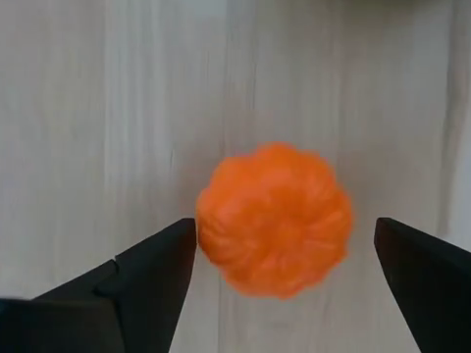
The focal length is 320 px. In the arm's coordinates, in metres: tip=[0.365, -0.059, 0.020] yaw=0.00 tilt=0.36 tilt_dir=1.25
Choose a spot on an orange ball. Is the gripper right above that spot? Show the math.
Orange ball: pixel (275, 230)
Spot straight below the gripper: (289, 234)
Offset right in the image ≈ -0.007 m
Offset up in the image ≈ 0.004 m
Image right, in the arm's axes = (cos(yaw), sin(yaw)) = (cos(0.00), sin(0.00)) = (1.000, 0.000)
Image up, in the arm's axes = (-sin(yaw), cos(yaw)) = (0.000, 1.000)
Move = offset right × image right + offset up × image up = -0.007 × (1.000, 0.000) + 0.004 × (0.000, 1.000) = (-0.007, 0.004) m
Goal = tip + move = (0.365, -0.059) + (-0.007, 0.004) = (0.358, -0.055) m
Distance to move = √((-0.007)² + 0.004²) = 0.008 m
Lined up (within 0.02 m)? 0.008 < 0.02, so yes
